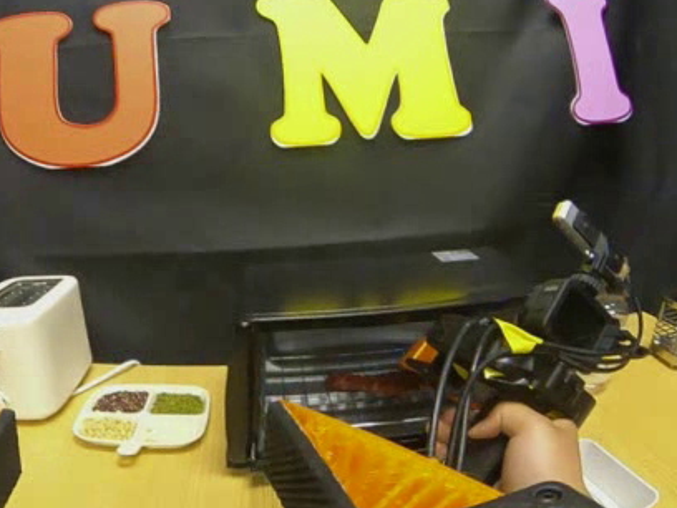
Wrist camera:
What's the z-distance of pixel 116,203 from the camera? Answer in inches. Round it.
29in

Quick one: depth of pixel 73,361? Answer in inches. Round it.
24in

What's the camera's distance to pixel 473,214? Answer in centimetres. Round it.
86cm

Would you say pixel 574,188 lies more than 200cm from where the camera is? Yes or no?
no

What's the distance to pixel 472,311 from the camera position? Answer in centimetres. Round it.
47cm

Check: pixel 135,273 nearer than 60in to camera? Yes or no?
yes

